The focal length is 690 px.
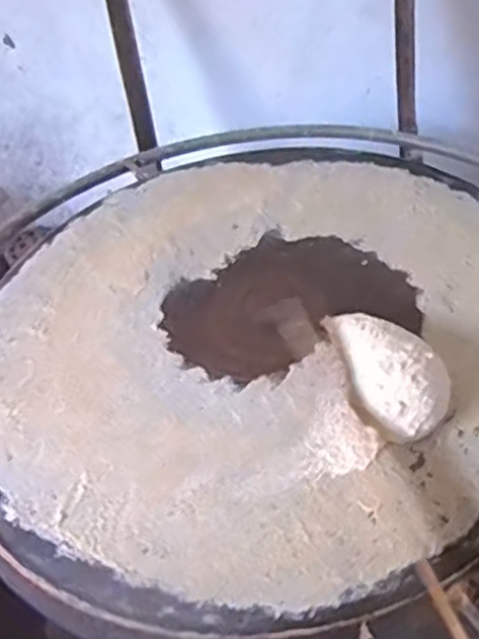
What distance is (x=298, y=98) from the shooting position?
1144 mm

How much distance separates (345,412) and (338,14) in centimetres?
70.9

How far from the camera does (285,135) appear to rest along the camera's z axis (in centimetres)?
100.5

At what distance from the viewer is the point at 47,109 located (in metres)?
1.170

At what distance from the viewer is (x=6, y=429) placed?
68.0cm

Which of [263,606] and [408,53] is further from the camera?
[408,53]

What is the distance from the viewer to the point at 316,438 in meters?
0.609

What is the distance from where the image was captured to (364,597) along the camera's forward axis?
516 mm

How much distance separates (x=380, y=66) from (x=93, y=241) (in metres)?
0.567

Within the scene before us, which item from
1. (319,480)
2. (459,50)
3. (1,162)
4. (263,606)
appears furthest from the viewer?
(1,162)

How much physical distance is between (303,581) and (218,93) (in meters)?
0.847

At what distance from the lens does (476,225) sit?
784 mm

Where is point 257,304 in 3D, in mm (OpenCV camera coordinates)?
(21, -17, 732)

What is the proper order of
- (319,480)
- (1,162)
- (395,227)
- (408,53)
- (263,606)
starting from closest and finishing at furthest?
1. (263,606)
2. (319,480)
3. (395,227)
4. (408,53)
5. (1,162)

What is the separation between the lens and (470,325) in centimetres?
67.6

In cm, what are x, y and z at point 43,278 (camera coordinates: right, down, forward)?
(-22.3, -4.9, 82.0)

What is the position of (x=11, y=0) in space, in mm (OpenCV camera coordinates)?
(-340, -482, 1041)

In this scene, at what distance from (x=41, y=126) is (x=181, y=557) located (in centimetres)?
86.1

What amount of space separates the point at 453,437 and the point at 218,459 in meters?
0.205

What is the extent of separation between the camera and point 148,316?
751 mm

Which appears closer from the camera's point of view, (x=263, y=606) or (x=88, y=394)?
(x=263, y=606)

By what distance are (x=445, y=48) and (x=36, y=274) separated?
2.480ft
